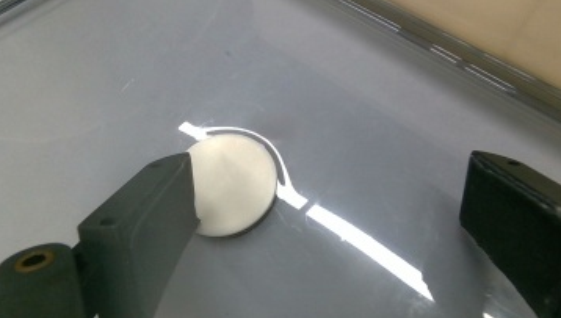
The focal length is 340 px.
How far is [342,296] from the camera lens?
0.096 meters

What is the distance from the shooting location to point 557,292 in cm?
5.9

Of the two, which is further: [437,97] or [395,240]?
[437,97]

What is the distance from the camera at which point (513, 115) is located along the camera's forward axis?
0.116m

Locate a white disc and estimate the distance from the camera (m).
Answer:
(232, 187), 0.109 m

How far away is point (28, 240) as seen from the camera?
0.369 feet

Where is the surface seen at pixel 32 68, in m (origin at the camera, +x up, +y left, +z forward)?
(0.039, 0.106, 0.149)

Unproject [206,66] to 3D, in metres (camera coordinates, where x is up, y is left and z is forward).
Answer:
(0.038, 0.030, 0.140)

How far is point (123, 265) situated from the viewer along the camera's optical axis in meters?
0.057

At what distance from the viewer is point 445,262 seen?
97 mm

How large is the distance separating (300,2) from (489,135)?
0.098 m

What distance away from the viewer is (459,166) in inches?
4.33

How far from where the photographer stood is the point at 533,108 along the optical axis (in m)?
0.116

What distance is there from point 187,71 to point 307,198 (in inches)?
2.91

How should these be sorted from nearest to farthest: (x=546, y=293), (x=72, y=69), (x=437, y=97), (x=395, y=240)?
1. (x=546, y=293)
2. (x=395, y=240)
3. (x=437, y=97)
4. (x=72, y=69)

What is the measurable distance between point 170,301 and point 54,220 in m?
0.050

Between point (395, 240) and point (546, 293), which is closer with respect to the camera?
point (546, 293)

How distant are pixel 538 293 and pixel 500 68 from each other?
0.091 metres
